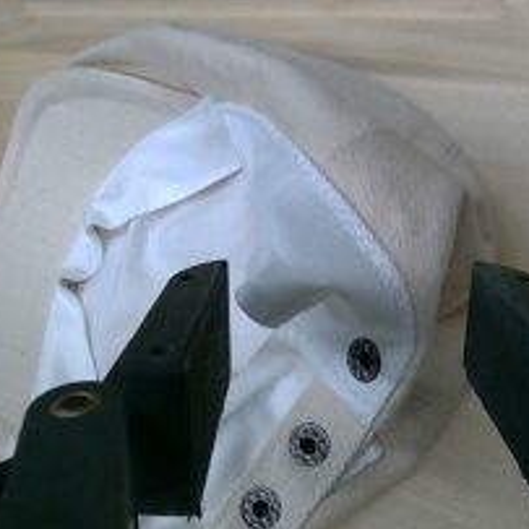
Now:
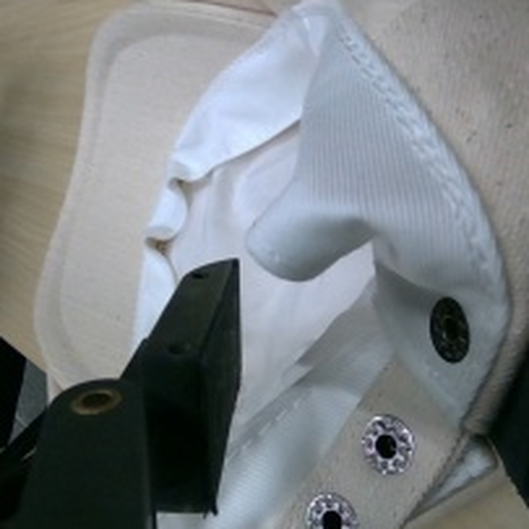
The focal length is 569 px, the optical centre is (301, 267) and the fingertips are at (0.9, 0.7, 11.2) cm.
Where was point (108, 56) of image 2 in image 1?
[37, 109]
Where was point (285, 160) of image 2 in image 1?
[196, 218]
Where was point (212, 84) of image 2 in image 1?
[136, 146]
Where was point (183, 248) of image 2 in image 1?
[95, 290]
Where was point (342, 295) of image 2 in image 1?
[257, 339]
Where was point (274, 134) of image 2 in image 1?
[188, 194]
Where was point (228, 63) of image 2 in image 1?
[152, 130]
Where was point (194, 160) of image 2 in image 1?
[113, 210]
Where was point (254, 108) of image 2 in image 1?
[173, 170]
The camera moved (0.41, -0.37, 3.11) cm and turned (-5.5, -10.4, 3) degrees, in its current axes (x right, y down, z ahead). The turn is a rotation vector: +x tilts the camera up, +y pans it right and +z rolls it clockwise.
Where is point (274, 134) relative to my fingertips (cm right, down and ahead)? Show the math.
Same point in image 1: (188, 194)
Lens distortion: small
With the camera's turn undone = (188, 194) rotated by (5.5, 10.4, -3) degrees = (287, 143)
Disparity in x = 287 - 274 = 13 px
Pixels from centre = 287 - 301 = -14 px
Depth = (focal length * move right - pixels from centre * move ahead) / disparity = (569 * 0.41 - (-14) * 3.11) / 13 = (233.29 - (-43.54)) / 13 = 276.83 / 13 = 21.3 cm
Right of the camera = (x - centre x) * depth / focal length = (274 - 301) * 21.3 / 569 = -1.0 cm
Down from the camera = (y - centre y) * depth / focal length = (134 - 267) * 21.3 / 569 = -5.0 cm
Offset = (right, down, depth) - fingertips = (-1.0, -5.0, 21.3) - (0.9, 0.7, 11.2) = (-1.9, -5.7, 10.1) cm
Between the fingers? no
